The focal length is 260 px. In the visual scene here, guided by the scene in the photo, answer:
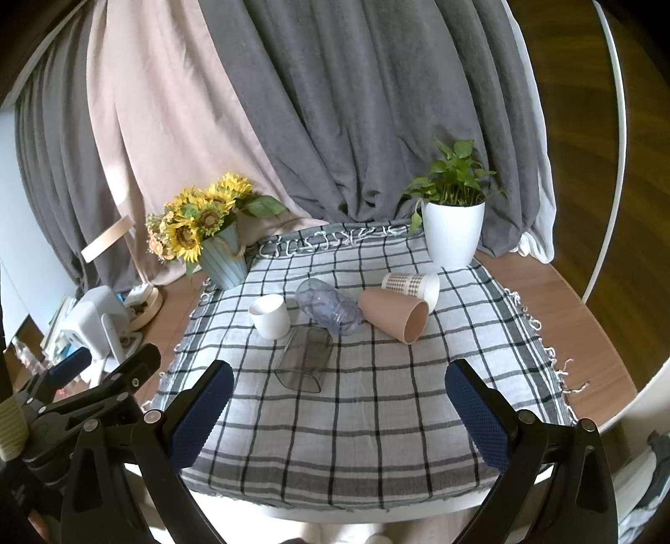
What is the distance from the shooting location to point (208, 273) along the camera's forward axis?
595 mm

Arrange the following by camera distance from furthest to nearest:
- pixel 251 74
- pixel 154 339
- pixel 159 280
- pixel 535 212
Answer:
pixel 159 280 → pixel 154 339 → pixel 535 212 → pixel 251 74

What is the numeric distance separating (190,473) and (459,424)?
15.57 inches

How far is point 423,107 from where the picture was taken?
0.447 metres

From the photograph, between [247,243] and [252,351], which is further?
[247,243]

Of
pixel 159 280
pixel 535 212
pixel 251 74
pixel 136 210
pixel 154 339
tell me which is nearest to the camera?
pixel 251 74

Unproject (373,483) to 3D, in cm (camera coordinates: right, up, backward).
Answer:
(4.1, -23.5, -24.3)

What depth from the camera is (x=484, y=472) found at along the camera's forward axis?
21.5 cm

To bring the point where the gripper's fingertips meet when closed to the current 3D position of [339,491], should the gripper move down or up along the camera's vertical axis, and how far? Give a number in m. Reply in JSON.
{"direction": "down", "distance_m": 0.209}

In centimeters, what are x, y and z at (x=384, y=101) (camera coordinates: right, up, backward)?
(9.6, 39.3, -43.7)

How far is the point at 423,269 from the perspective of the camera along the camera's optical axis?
549 mm

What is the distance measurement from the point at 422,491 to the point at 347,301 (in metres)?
0.311

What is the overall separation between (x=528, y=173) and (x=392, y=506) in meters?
0.660

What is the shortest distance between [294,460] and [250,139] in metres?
0.711

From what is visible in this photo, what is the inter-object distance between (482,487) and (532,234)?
1.896 feet

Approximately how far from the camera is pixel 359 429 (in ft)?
1.003

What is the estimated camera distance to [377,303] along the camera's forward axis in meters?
0.416

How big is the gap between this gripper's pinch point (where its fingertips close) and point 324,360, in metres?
0.295

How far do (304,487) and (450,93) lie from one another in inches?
28.30

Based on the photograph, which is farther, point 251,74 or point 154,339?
point 154,339

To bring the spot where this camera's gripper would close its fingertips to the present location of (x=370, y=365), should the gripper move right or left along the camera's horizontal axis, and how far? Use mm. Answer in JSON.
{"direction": "right", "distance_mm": 48}

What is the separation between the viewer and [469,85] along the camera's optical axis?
38.1cm

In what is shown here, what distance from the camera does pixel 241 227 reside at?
66.1 centimetres

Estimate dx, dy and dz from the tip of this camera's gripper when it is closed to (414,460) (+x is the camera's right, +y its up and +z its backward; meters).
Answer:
(0.092, -0.176, -0.127)

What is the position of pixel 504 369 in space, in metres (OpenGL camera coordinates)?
(0.253, -0.125, -0.320)

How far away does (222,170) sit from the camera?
22.44 inches

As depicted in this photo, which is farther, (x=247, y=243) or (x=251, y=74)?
(x=247, y=243)
